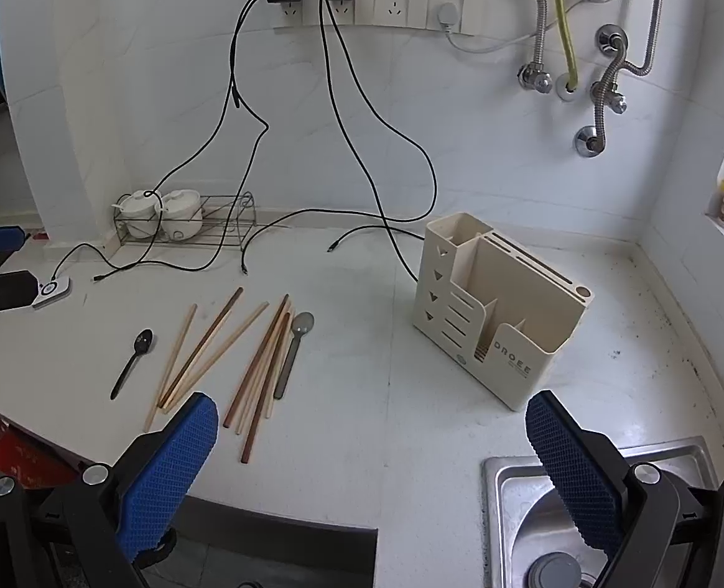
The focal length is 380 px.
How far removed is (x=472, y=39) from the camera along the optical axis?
1.638 ft

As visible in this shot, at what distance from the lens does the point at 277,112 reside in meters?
0.623

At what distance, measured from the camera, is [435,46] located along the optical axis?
20.43 inches

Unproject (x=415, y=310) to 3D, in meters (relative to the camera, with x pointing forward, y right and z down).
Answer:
(0.539, 0.075, 0.023)

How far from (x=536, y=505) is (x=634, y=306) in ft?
1.510

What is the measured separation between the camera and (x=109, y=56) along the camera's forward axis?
0.535 m

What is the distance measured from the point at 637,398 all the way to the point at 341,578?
923 millimetres

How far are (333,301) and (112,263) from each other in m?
0.483

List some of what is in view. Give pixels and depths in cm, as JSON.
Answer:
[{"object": "black spoon", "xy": [132, 362], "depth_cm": 48.0}]

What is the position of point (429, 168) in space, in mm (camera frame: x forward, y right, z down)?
(672, 124, -231)

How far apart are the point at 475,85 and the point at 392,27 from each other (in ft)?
0.556

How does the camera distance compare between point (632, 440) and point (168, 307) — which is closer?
point (632, 440)

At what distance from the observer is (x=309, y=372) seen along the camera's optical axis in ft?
1.618

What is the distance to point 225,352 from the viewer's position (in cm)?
51.4

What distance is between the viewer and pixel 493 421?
0.435 metres

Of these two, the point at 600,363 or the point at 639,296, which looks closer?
the point at 600,363

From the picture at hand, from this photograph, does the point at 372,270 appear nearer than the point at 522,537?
No

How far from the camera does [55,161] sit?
1.778 feet
